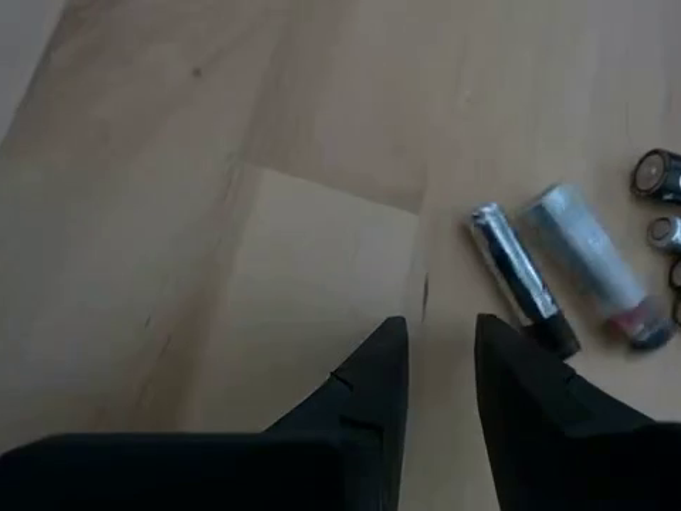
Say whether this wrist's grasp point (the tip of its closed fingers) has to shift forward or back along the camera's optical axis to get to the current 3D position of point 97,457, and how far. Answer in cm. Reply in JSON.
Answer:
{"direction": "back", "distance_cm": 6.9}

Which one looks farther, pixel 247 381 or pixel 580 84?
pixel 580 84

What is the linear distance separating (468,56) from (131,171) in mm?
89

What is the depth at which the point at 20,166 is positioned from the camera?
0.323 feet

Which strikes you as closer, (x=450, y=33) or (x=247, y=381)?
(x=247, y=381)

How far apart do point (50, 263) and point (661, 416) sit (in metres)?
0.148

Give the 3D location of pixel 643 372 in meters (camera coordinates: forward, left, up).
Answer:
(0.114, -0.080, -0.031)

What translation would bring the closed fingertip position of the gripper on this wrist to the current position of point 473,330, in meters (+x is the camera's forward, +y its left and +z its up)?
(0.000, -0.010, 0.001)

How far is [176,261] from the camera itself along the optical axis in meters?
0.100

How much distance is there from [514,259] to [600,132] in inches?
2.08

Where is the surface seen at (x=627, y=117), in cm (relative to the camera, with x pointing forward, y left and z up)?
(12.9, -8.6, 4.1)

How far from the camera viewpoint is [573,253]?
11.1cm

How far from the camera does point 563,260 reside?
0.114 meters

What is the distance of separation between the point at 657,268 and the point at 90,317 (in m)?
0.141

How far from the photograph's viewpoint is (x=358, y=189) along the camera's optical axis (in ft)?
0.360

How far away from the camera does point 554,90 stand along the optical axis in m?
0.126

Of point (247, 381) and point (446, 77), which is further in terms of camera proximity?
point (446, 77)

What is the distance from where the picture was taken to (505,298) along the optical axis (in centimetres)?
11.1

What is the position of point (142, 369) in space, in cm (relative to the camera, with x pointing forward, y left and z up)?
(9.5, 3.9, -2.3)

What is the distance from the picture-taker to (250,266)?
102 millimetres

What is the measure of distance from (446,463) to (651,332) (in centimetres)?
6.3

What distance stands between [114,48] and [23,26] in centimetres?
1.7

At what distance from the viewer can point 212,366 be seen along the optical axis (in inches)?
3.83

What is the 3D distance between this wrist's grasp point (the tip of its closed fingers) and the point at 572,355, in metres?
0.038

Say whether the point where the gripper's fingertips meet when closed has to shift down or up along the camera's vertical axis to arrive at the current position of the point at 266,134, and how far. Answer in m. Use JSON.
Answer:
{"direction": "up", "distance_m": 0.047}
